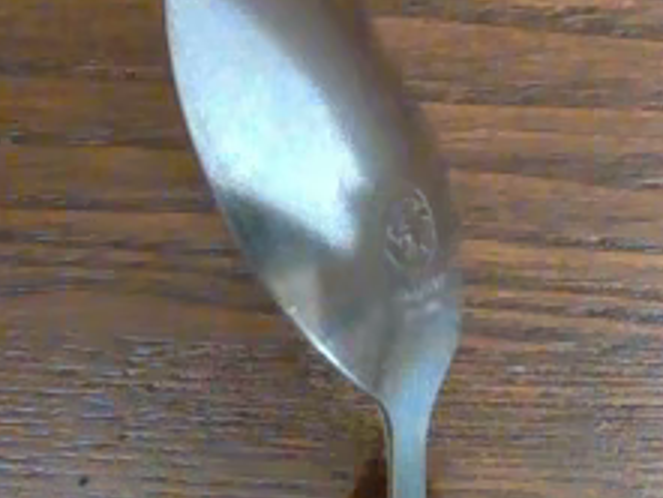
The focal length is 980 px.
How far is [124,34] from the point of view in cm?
8.9

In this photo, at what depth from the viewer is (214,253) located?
0.09 meters

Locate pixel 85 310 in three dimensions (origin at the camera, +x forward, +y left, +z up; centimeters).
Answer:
(9.5, 2.3, -0.6)

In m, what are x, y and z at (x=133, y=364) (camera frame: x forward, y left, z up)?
(0.095, 0.019, -0.011)

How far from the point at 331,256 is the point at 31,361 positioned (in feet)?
0.10

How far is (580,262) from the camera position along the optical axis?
0.289ft

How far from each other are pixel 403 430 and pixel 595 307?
21 mm

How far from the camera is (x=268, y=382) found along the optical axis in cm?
9.4

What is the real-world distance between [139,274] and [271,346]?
1.4cm

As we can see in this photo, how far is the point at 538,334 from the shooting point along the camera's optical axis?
90mm

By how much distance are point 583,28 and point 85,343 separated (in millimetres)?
55

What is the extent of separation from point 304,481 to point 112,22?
0.153 feet

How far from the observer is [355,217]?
8.7cm

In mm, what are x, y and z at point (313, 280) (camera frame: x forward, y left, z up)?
(88, 1, -3)

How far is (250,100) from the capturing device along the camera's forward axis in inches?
3.37

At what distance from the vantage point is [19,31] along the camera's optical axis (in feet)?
0.30

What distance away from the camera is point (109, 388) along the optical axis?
3.78 inches
